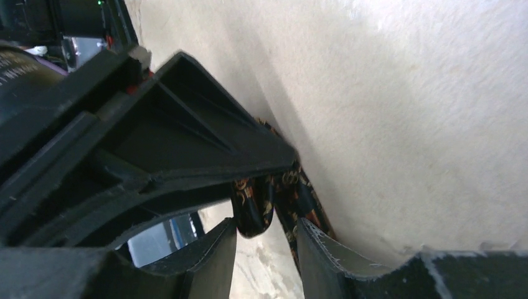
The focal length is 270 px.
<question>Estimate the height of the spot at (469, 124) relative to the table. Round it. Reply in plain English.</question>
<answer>It's 0cm up.</answer>
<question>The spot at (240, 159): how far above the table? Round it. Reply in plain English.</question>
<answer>Its height is 4cm.</answer>
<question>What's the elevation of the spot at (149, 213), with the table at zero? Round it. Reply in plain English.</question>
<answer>Its height is 8cm.</answer>
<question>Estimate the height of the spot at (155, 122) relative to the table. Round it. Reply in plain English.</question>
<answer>Its height is 7cm.</answer>
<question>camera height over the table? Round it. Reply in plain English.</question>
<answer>The camera is at 11cm.</answer>
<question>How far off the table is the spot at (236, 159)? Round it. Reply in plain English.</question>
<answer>Its height is 4cm.</answer>
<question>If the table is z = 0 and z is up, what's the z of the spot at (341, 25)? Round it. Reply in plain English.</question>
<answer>It's 0cm up.</answer>
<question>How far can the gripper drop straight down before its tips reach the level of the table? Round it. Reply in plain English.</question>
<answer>The drop is 3cm.</answer>
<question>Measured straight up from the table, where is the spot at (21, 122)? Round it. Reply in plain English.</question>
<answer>It's 12cm up.</answer>
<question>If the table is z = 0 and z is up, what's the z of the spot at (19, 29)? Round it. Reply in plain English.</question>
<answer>It's 12cm up.</answer>
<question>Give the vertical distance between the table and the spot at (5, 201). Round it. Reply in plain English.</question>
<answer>It's 12cm up.</answer>
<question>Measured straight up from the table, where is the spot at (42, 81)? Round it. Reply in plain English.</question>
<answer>Its height is 11cm.</answer>
